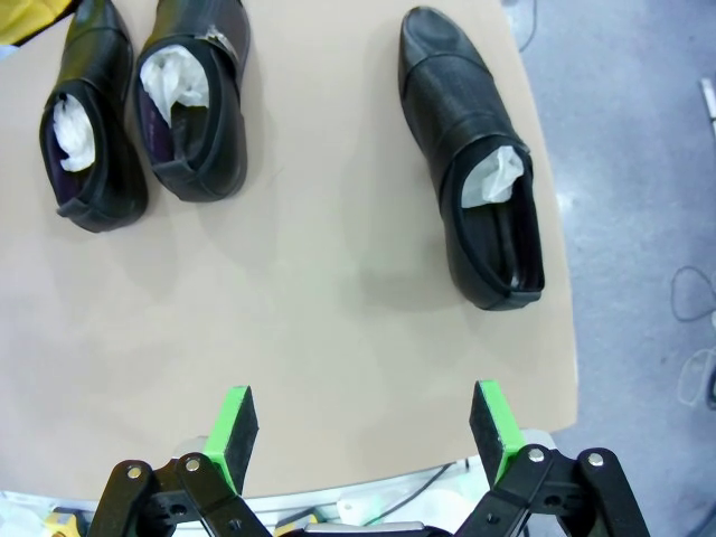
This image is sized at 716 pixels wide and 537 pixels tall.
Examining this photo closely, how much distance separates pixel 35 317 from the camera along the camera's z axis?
14.26 inches

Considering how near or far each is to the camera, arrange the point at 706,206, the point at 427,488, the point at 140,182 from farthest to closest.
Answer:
the point at 706,206 → the point at 427,488 → the point at 140,182

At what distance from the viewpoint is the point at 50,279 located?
1.173ft

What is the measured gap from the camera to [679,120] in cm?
122.2

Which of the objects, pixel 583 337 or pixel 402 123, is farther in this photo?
pixel 583 337

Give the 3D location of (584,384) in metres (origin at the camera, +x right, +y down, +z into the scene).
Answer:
(0.846, 0.404, 1.324)

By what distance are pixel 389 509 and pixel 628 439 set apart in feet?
4.701

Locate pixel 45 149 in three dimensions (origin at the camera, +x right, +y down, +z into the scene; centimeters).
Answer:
(-27.5, -11.2, 26.9)

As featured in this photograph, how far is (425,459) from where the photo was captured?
1.272 ft

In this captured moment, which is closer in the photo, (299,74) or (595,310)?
(299,74)

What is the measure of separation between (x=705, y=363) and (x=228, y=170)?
6.660ft

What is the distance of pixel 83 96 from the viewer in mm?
252

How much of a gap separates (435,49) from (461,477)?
524mm

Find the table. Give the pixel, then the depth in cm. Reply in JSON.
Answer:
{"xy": [337, 337], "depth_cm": 36.9}

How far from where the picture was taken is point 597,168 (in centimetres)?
124.3

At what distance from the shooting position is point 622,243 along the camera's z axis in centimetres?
127.2

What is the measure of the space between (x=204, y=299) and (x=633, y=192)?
4.947 ft

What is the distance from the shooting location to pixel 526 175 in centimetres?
27.3
